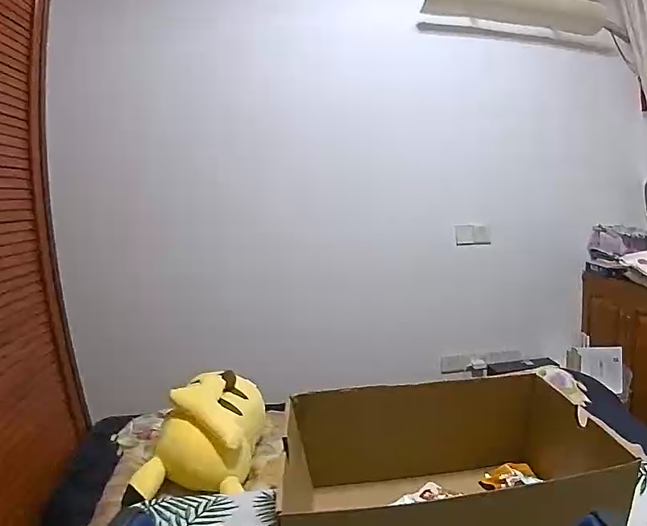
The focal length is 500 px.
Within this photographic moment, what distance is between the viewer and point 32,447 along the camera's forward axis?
0.902 meters

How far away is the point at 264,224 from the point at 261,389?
76.4 cm

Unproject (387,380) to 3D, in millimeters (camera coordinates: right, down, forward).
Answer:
(306, 557, 2293)

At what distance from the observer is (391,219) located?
2.206m

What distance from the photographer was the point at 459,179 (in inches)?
86.61

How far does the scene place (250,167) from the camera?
7.053 ft

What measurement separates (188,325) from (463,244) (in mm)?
1314

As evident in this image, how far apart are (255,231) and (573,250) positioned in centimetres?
153.9

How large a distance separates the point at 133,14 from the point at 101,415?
1957 millimetres

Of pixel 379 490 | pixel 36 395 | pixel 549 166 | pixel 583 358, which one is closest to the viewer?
pixel 379 490

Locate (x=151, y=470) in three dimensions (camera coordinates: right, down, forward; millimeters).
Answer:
(-381, 424, 949)

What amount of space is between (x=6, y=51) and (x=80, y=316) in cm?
151.2

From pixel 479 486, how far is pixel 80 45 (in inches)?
97.18

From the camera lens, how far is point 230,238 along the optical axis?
2176mm

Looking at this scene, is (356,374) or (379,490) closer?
(379,490)

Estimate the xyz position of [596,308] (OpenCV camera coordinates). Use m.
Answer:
(1.328, 0.175, 2.154)

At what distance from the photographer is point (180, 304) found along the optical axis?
7.200 feet

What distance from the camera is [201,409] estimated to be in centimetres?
103.4

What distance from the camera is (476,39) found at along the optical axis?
2.132 metres

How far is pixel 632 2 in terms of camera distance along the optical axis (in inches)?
70.58

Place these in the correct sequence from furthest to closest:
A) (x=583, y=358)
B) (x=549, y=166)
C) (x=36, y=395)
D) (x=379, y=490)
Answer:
(x=549, y=166)
(x=583, y=358)
(x=36, y=395)
(x=379, y=490)

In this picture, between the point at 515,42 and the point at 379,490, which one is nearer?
the point at 379,490

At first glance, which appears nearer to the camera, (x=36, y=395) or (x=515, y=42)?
(x=36, y=395)
